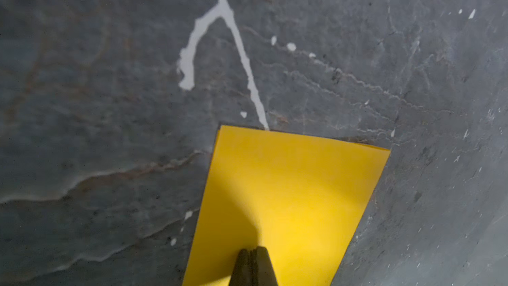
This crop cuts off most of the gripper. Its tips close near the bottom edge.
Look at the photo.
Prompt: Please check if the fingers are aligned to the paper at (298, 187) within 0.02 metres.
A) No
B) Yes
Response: A

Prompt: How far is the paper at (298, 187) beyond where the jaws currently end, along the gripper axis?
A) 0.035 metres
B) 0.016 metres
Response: B

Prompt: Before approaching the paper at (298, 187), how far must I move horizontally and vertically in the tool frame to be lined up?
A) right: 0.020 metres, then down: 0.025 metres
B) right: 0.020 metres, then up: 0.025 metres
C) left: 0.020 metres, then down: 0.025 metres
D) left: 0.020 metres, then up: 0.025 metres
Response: B

